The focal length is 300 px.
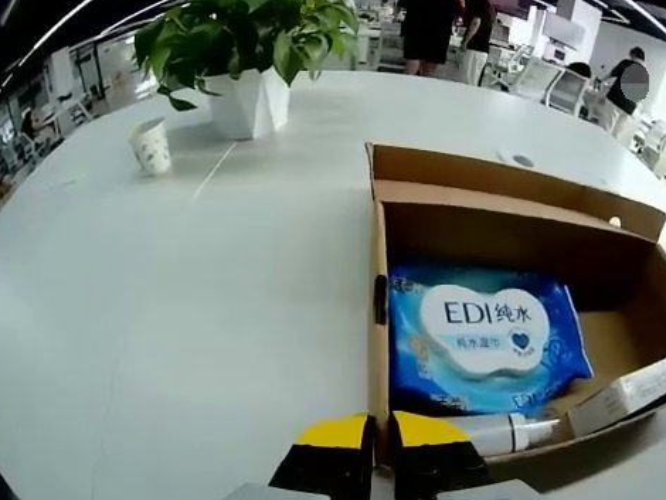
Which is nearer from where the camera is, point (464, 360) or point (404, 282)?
point (464, 360)

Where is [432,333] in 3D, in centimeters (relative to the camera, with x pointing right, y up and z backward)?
(6.5, -5.5, -18.3)

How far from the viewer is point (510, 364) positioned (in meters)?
0.165

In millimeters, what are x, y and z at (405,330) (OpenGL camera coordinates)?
(45, -51, -179)

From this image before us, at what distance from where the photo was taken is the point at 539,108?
29.42 inches

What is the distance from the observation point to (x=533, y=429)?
131 millimetres

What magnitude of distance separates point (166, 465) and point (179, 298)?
0.496 ft

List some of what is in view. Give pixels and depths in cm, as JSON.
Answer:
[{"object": "blue soft wipes pack", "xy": [483, 337], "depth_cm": 17.9}, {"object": "open brown cardboard shoe box", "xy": [380, 278], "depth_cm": 14.5}, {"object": "white tube", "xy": [508, 434], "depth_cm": 13.0}, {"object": "slim white carton", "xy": [628, 395], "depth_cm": 9.9}]

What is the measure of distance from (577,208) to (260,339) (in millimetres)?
418

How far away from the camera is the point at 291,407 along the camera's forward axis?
18.5cm

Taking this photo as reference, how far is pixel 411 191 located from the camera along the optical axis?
11.28 inches

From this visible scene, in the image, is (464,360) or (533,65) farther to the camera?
(533,65)

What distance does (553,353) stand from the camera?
0.173 meters

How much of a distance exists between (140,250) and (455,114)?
2.088 ft

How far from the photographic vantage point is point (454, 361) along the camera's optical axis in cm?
17.0

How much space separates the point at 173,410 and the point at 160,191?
1.071 feet

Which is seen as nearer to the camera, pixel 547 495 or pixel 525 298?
pixel 547 495

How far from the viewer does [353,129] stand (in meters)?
0.491
